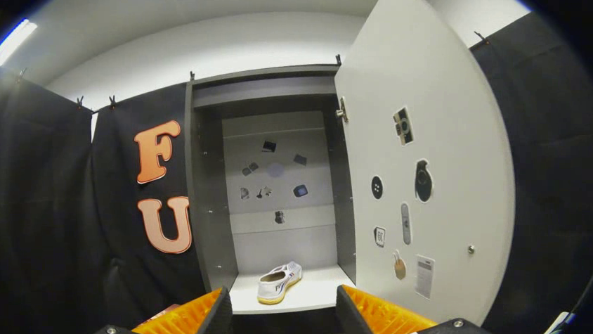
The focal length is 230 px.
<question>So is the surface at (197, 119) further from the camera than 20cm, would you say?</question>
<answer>yes</answer>
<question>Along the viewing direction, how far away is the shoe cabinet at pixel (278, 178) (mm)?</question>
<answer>about 763mm</answer>
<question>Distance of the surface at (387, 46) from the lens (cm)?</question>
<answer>about 25.6cm</answer>
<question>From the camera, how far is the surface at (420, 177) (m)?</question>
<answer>about 0.238m</answer>
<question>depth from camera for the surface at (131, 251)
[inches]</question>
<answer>about 32.8in</answer>
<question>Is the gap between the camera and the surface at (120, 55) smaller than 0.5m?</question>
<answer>no</answer>
